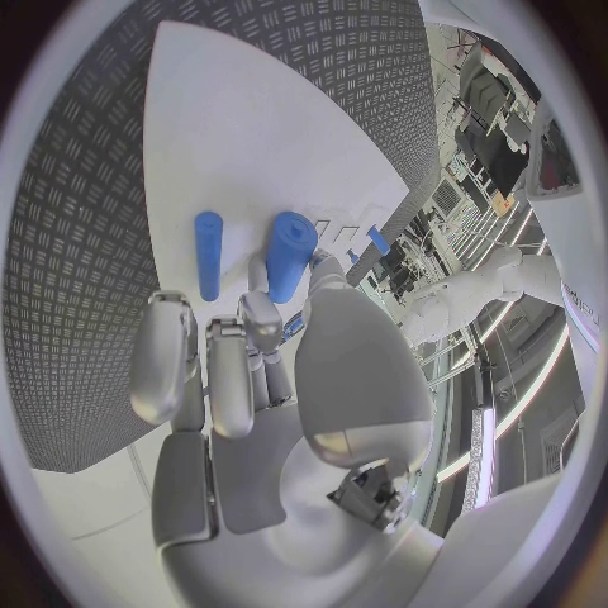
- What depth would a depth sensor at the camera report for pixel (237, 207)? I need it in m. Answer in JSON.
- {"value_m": 0.09}
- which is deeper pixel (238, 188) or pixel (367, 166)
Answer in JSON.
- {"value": "pixel (367, 166)"}
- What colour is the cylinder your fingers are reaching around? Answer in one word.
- Blue
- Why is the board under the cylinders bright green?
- The board under the cylinders is white, not bright green.
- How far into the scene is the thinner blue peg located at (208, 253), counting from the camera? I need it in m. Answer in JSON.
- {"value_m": 0.08}
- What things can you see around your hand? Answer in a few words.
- Cylinders, white board, patterned dark surface, robot arm
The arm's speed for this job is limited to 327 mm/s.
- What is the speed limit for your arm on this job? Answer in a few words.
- 327 mm/s
